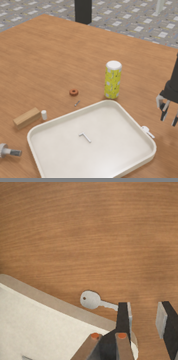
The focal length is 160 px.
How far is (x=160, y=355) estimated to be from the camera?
0.208 m

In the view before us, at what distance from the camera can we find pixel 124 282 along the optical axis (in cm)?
17.9

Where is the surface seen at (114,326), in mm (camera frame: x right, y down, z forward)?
(31, 69, 190)

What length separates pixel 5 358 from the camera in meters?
0.274

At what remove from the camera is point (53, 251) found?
0.182 m

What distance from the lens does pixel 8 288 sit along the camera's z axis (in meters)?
0.182

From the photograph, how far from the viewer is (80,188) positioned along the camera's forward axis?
0.154 meters

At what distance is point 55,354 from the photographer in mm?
236

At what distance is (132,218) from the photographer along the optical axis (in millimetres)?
155

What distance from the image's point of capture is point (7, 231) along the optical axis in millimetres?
184
